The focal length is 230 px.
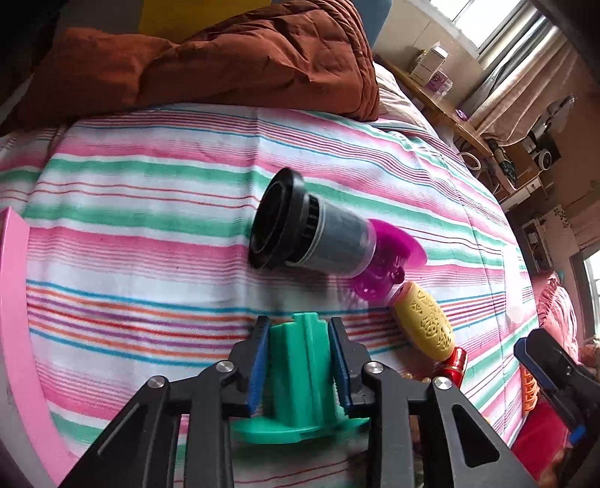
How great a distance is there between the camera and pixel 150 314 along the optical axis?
99 millimetres

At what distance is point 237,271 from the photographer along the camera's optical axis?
0.128 m

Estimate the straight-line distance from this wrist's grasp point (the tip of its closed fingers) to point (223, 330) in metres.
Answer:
0.043

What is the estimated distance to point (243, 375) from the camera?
7.4 cm

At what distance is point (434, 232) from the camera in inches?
8.74

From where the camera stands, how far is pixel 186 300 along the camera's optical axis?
4.35 inches

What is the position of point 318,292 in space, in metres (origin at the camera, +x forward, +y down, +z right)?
(0.144, 0.019, 0.012)

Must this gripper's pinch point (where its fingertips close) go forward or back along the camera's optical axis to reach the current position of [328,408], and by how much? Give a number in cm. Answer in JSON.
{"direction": "back", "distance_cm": 4.4}

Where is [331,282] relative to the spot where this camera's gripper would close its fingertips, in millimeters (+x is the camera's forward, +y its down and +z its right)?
(21, -22, 22)

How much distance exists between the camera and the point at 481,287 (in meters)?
0.226

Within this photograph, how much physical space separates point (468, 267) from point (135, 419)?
324mm

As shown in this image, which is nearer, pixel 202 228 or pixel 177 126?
pixel 202 228

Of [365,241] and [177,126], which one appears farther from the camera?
[177,126]

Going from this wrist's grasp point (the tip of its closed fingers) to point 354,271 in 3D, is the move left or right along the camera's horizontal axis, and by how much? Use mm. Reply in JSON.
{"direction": "right", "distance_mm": 33}

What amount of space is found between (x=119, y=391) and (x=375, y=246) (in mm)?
167

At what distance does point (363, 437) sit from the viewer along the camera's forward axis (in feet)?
0.370

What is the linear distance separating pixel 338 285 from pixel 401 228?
9.7 centimetres

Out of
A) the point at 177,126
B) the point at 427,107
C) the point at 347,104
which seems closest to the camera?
the point at 177,126

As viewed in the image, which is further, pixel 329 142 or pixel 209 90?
pixel 329 142

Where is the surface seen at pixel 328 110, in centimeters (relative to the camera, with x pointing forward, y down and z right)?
(23.2, -18.3, 3.6)

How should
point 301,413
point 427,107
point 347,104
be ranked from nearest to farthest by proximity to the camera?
point 301,413 → point 347,104 → point 427,107

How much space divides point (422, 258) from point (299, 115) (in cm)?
19.2

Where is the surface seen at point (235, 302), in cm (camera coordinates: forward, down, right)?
(12.1, 2.1, -3.4)

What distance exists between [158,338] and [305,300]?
8.7cm

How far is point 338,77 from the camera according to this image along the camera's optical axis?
0.203 metres

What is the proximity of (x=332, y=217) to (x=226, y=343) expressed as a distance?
0.085 metres

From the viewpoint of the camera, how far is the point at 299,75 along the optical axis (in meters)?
0.177
